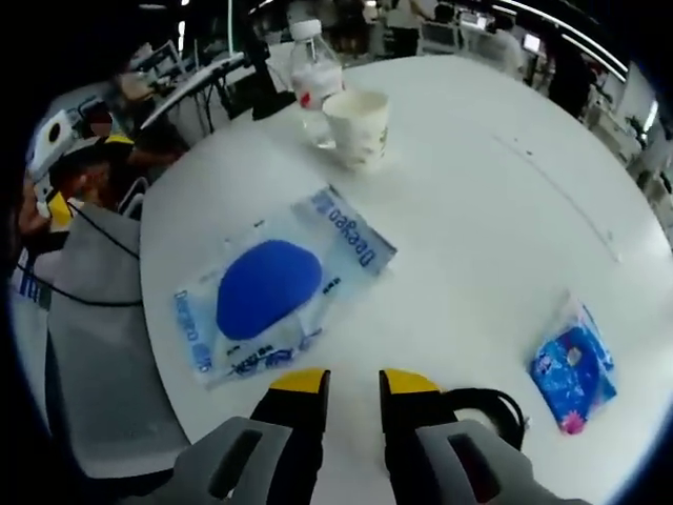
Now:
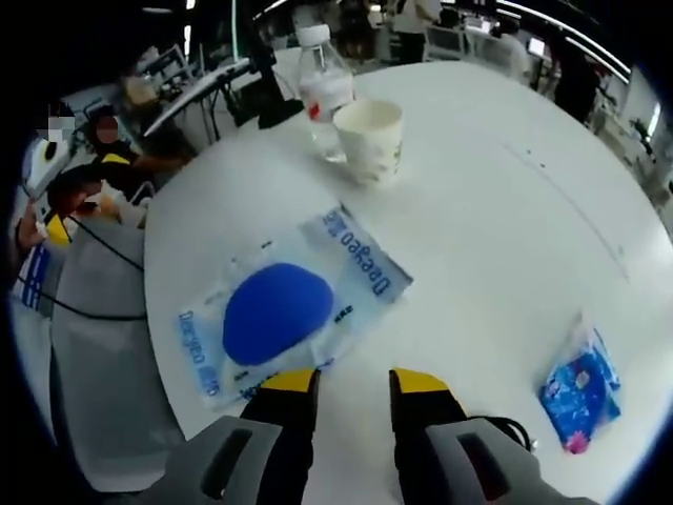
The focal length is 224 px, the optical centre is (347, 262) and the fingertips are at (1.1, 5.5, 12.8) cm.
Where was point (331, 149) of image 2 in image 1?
[322, 137]
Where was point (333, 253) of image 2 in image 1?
[322, 229]
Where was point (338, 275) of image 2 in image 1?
[326, 249]
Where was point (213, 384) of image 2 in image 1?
[206, 361]
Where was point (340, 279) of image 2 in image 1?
[328, 253]
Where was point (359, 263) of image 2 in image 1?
[346, 237]
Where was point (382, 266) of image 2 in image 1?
[367, 239]
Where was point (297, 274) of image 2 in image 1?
[287, 249]
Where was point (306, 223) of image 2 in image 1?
[297, 204]
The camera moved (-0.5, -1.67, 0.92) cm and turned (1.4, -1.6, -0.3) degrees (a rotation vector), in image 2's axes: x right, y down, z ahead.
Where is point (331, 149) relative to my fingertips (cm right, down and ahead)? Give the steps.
In image 1: (322, 137)
Lens distortion: too large to triangulate
Depth by eye ~ 25.4 cm
Right of the camera ~ -2.0 cm
Down from the camera ~ -14.2 cm
Offset = (right, down, depth) - fingertips = (-2.0, -14.2, 25.4) - (1.1, 5.5, 12.8) = (-3.1, -19.7, 12.6) cm
Between the fingers? no
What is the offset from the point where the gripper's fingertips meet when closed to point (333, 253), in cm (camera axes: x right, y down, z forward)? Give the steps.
In image 1: (322, 229)
Lens distortion: small
Corrected for the turn = (322, 229) rotated by (-1.4, 1.6, 0.3) degrees = (329, 235)
Parallax in y = 235 - 253 = -18 px
Pixels from centre = 235 - 262 = -27 px
Depth = (focal length * move down - pixels from centre * move ahead) / parallax = (224 * (-1.67) - (-27) * 0.92) / (-18) = (-374.08 - (-24.84)) / (-18) = -349.24 / (-18) = 19.4 cm
Right of the camera = (x - centre x) * depth / focal length = (333 - 347) * 19.4 / 224 = -1.2 cm
Down from the camera = (y - centre y) * depth / focal length = (253 - 262) * 19.4 / 224 = -0.8 cm
Offset = (right, down, depth) - fingertips = (-1.2, -0.8, 19.4) - (1.1, 5.5, 12.8) = (-2.3, -6.3, 6.6) cm
Between the fingers? no
